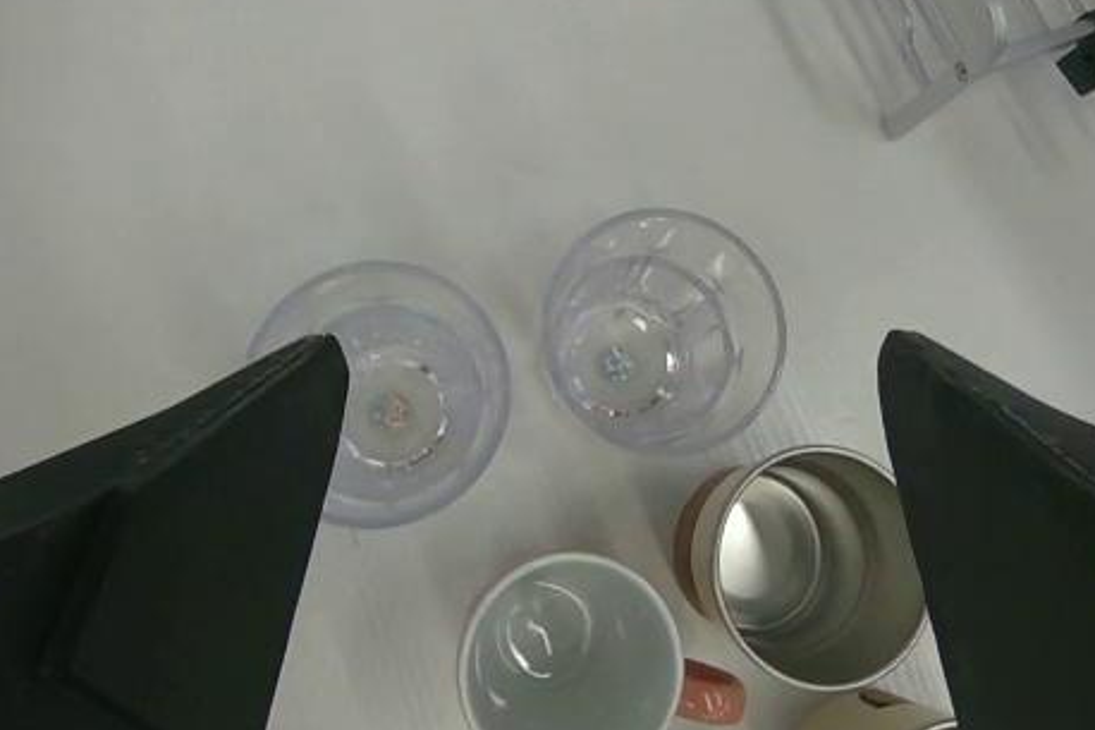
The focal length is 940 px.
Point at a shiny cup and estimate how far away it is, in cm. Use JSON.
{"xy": [577, 680], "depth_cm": 33.2}
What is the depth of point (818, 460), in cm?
33.4
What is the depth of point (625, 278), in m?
0.40
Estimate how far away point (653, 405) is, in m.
0.39
